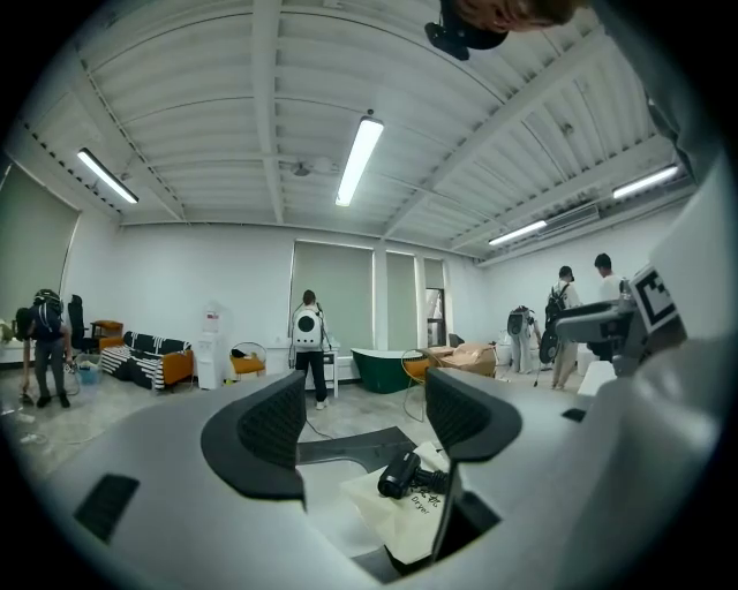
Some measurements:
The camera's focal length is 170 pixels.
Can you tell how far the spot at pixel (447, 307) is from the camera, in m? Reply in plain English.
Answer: The camera is 3.97 m from the spot at pixel (447, 307).
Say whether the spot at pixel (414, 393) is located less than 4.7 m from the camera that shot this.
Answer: Yes
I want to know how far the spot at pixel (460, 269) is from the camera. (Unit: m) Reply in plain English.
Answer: Looks like 4.18 m.
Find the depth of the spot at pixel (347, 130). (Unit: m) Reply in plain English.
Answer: The spot at pixel (347, 130) sits about 1.31 m away.
